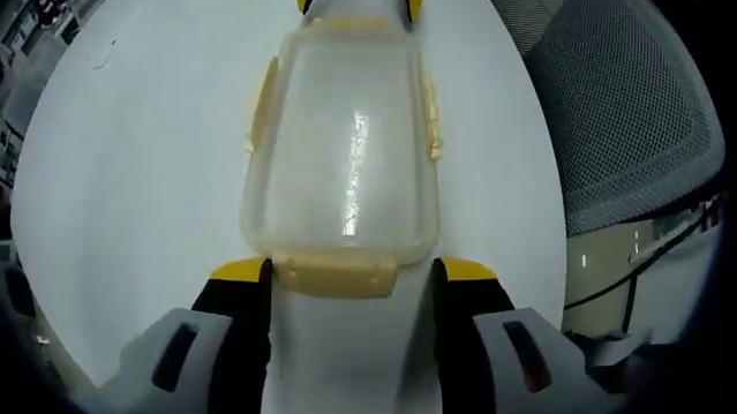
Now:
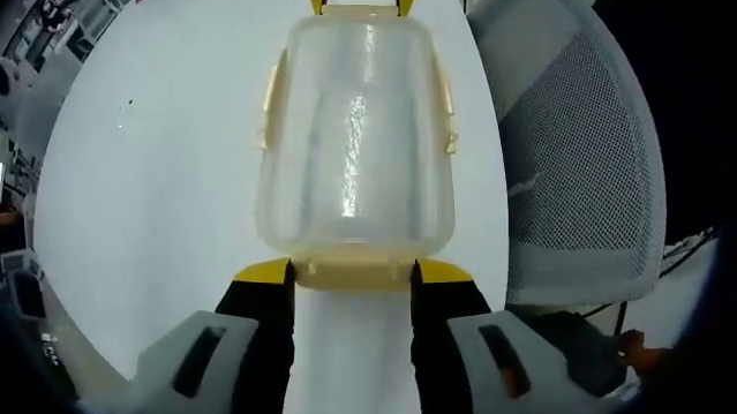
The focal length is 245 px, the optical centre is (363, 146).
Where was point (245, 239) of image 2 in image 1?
[198, 139]
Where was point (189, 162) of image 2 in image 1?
[159, 73]
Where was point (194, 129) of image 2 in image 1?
[171, 46]
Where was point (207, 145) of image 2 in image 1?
[180, 55]
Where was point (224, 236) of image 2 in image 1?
[175, 141]
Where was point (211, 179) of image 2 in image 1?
[177, 83]
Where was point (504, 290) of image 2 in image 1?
[560, 209]
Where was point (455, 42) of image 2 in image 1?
out of view
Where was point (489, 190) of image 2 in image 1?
[514, 84]
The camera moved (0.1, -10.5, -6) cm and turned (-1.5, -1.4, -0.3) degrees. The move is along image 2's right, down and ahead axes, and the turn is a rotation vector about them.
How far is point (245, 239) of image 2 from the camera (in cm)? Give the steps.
In image 1: (198, 139)
Lens distortion: too large to triangulate
Estimated depth ≈ 21.7 cm
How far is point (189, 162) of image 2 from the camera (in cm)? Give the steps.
In image 1: (159, 73)
Lens distortion: too large to triangulate
Estimated depth ≈ 25.2 cm
